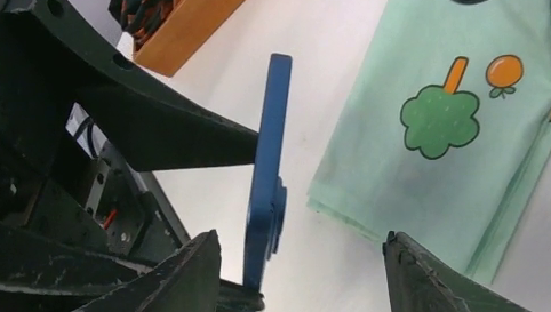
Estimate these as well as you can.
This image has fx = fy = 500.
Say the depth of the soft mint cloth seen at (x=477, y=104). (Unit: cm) roughly 26.7 cm
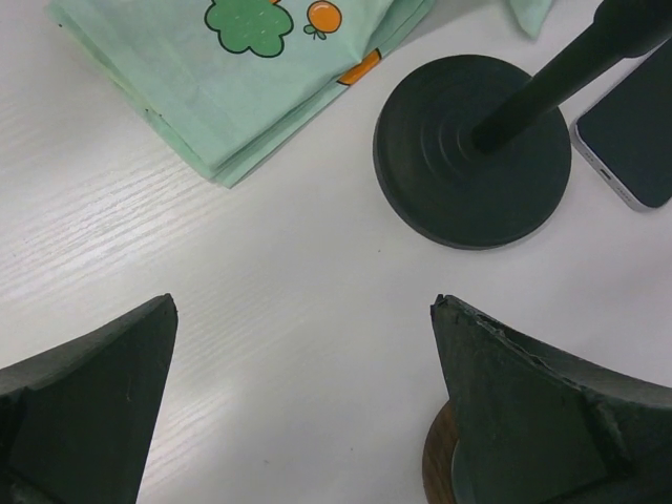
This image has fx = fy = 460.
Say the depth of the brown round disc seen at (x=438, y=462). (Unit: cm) roughly 23.3 cm
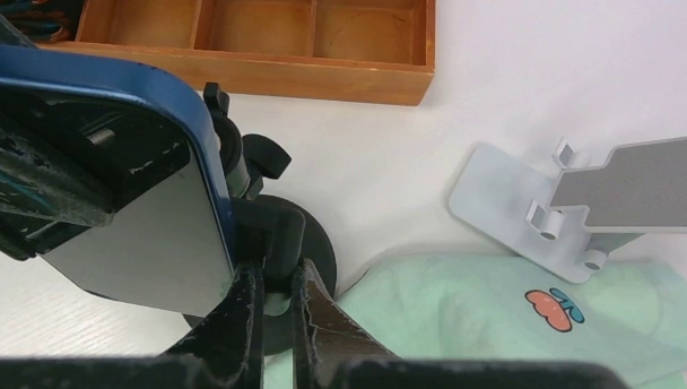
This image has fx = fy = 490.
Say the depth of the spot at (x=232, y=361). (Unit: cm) roughly 7.1 cm
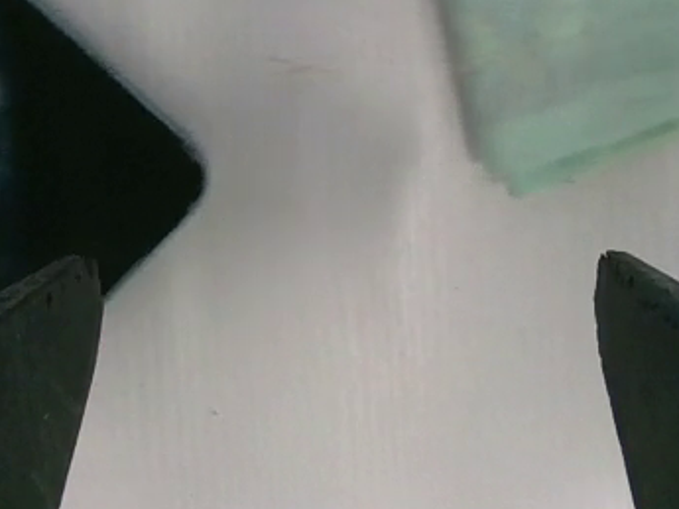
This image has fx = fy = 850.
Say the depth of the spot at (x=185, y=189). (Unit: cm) roughly 18.7 cm
